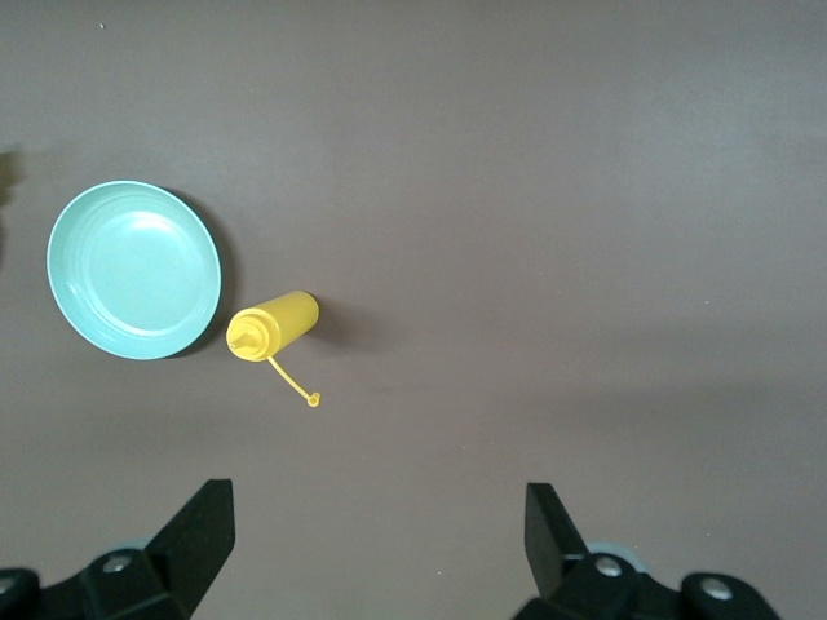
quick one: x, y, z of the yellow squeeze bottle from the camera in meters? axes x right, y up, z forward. -0.128, -0.012, 0.429
